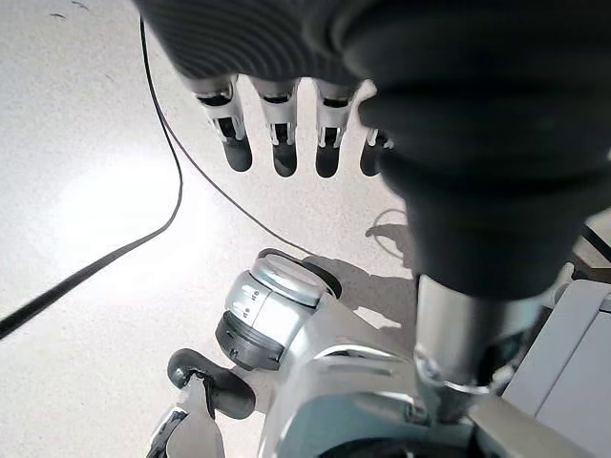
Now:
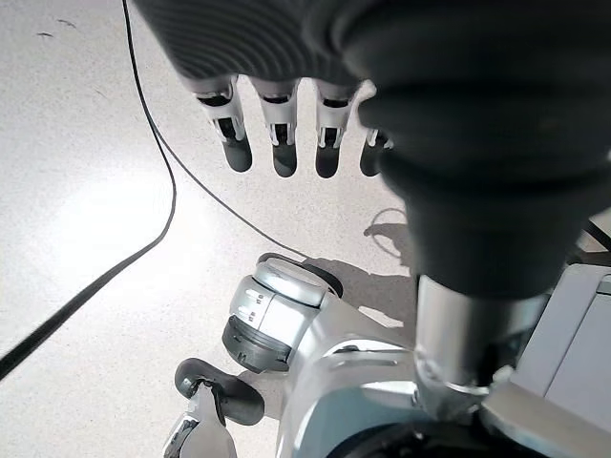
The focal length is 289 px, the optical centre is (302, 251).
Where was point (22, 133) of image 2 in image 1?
[29, 113]
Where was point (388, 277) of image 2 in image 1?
[388, 278]
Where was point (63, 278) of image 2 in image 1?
[62, 261]
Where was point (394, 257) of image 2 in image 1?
[396, 258]
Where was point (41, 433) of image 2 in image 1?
[32, 413]
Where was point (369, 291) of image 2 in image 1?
[368, 293]
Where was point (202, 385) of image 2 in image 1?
[194, 376]
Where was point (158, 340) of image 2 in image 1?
[153, 328]
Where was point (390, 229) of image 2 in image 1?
[393, 230]
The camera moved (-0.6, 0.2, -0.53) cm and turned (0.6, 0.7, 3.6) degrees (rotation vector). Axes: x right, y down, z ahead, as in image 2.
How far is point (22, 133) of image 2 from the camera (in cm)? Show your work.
Same point in image 1: (29, 113)
Lens distortion: small
Corrected for the turn = (29, 113) rotated by (-0.6, -0.7, -3.6) degrees = (15, 133)
Disparity in x = 15 - 22 = -7 px, too small to triangulate
Depth ~ 57.7 cm
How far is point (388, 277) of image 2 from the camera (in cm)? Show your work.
Same point in image 1: (388, 278)
Lens distortion: small
Corrected for the turn = (388, 278) rotated by (-0.6, -0.7, -3.6) degrees = (386, 276)
Disparity in x = 386 - 388 = -2 px, too small to triangulate
Depth ~ 68.2 cm
